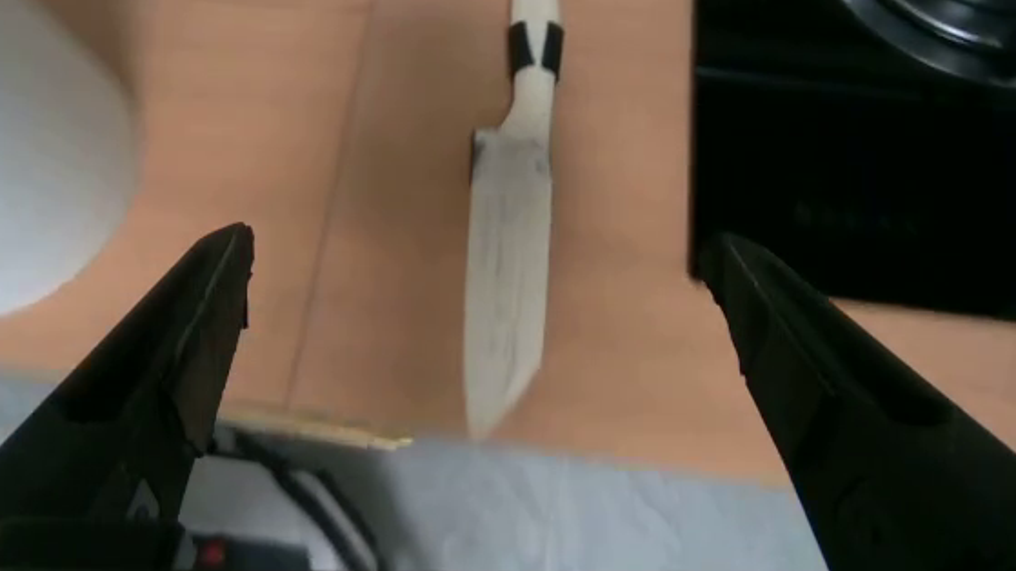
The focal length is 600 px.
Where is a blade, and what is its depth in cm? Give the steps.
Location: (506, 288)
Opposite edges: (471, 196), (550, 201)
Size in the image = sqrt((550 - 471)**2 + (201 - 196)**2) = 79 px
True size ~ 4.6 cm
Distance from the camera = focal length * true size / size in the image = 600 * 4.6 / 79 = 34.9 cm
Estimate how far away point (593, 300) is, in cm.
33.7
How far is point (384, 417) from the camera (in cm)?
31.7
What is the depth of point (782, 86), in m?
0.380
